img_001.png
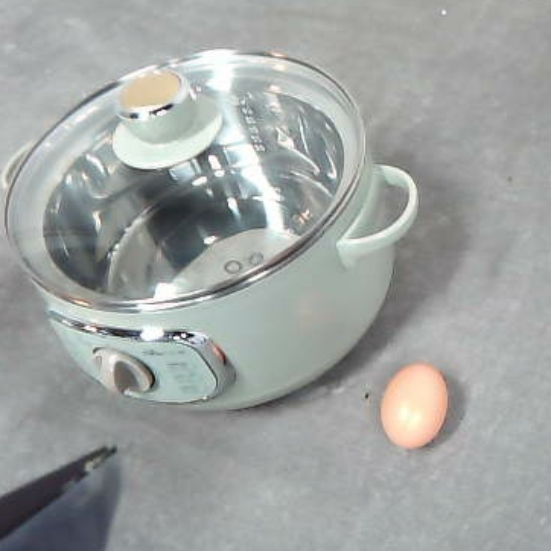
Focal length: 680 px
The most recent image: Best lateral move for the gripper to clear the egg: left.
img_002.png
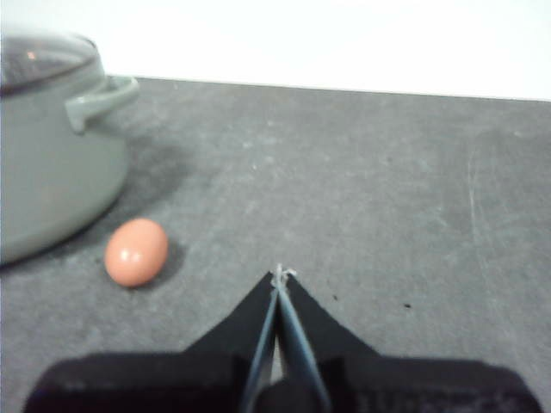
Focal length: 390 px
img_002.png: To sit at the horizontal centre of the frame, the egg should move right.
